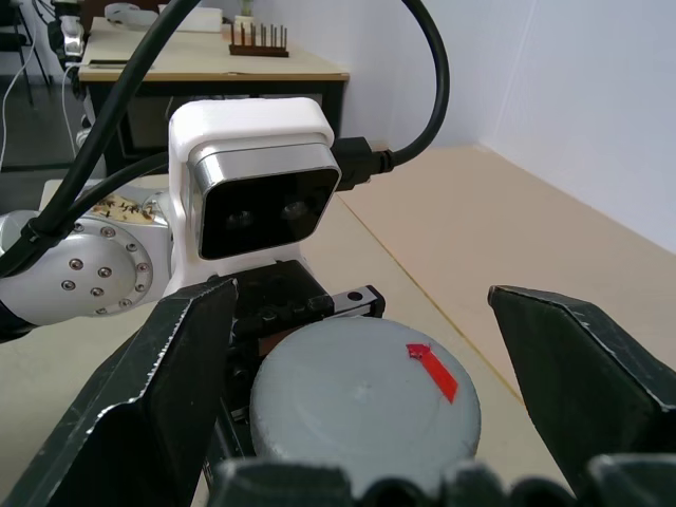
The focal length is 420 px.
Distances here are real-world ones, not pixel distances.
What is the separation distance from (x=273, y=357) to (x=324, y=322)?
0.018 m

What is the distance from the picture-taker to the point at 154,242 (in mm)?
178

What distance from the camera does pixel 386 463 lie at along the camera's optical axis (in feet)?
0.262

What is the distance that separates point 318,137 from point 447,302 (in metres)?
0.353

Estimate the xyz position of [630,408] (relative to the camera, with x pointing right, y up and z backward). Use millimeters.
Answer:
(44, -23, -60)

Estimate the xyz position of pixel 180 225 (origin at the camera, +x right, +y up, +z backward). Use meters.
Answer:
(-0.047, 0.009, -0.129)

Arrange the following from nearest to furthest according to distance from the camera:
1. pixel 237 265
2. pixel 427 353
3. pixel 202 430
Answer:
1. pixel 202 430
2. pixel 427 353
3. pixel 237 265

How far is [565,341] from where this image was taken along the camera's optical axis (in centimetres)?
7.4

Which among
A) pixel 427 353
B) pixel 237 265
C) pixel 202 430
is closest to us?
pixel 202 430

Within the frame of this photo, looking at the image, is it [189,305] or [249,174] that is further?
[249,174]

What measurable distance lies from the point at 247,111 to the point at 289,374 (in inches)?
2.80

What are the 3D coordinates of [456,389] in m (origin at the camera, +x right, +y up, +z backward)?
(0.029, -0.031, -0.095)

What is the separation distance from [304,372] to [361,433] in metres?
0.020

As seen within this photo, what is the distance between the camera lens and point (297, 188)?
0.119m

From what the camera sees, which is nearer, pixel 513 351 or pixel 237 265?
pixel 513 351

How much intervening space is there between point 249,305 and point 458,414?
0.076m

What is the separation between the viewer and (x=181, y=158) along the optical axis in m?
0.111

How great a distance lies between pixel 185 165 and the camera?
112mm

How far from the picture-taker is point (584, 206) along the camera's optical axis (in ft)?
2.276

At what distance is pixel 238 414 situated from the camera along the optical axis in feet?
0.385

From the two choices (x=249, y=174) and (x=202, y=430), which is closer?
(x=202, y=430)

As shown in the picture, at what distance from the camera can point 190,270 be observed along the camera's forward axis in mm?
151

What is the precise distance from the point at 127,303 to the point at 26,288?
0.126 ft
